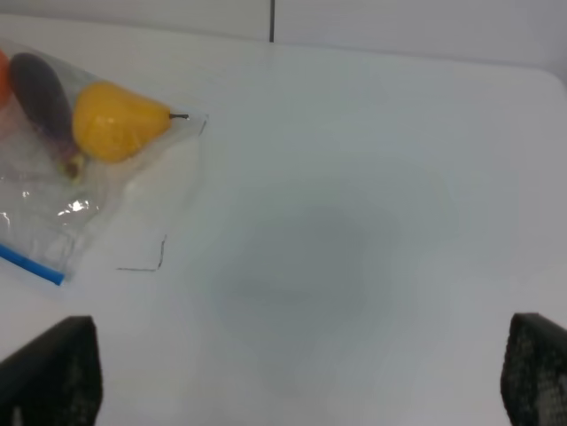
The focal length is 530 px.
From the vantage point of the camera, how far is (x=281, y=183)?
1.649 ft

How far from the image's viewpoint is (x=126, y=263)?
17.38 inches

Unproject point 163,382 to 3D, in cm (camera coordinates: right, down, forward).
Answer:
(-8.2, 11.5, 37.3)

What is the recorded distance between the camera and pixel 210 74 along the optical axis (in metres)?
0.616

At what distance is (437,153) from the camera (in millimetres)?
535

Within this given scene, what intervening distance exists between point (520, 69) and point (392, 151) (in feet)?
0.735

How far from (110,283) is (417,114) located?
0.358 metres

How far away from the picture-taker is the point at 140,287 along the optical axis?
425 mm

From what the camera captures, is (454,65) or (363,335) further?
(454,65)

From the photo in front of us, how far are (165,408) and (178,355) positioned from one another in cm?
3.9

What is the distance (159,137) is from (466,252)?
0.314m

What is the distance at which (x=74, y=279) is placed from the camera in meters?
0.431

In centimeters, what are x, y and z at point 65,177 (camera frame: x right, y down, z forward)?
(-20.3, -3.6, 50.4)

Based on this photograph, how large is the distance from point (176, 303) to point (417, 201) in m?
0.234

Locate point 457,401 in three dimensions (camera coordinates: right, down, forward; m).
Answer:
(0.119, 0.125, 0.365)

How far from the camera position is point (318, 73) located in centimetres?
62.3

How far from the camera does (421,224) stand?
0.473 metres

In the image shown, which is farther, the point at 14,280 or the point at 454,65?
the point at 454,65

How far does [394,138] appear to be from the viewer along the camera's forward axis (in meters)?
0.549

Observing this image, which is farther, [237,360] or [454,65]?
[454,65]

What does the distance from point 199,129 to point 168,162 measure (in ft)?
0.185
